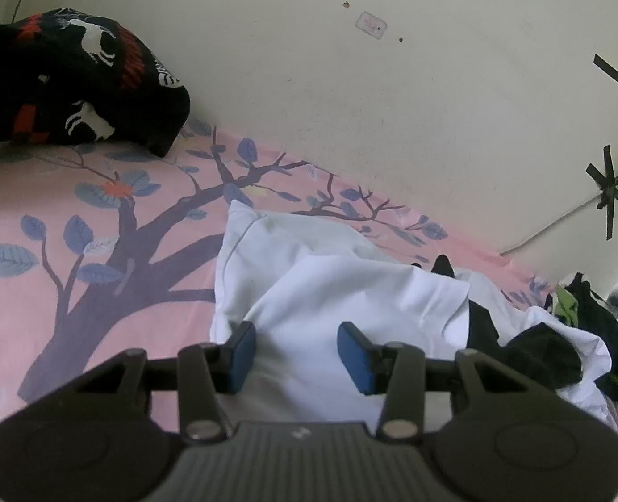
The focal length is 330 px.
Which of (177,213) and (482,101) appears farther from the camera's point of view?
(482,101)

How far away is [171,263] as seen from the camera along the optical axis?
0.615 ft

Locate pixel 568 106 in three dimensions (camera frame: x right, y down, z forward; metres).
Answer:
(0.398, -0.215, 0.354)

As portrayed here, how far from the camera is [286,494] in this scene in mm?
43

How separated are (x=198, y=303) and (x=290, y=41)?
0.332m

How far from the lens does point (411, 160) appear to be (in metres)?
0.424

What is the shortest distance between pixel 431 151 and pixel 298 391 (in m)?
0.376

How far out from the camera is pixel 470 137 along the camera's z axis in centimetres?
40.0

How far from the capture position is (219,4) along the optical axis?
0.315 meters

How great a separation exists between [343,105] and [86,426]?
1.355 feet

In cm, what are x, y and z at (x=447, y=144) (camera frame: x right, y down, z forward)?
(18.8, -14.3, 40.9)

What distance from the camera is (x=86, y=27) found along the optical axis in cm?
20.1

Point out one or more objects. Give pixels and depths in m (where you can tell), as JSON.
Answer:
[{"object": "wall", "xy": [337, 102], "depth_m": 0.387}, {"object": "pink bedsheet", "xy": [25, 303], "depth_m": 0.117}, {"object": "black garment", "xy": [534, 354]}, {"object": "crumpled white garment", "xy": [337, 284], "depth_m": 0.181}, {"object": "dark patterned blanket", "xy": [52, 84], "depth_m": 0.184}]

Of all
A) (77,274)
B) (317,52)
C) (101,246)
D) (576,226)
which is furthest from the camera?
(576,226)

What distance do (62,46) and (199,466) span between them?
0.994 ft

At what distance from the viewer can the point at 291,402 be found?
14.1 centimetres

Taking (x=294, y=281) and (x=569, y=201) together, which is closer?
(x=294, y=281)

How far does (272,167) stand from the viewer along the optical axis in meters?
0.394
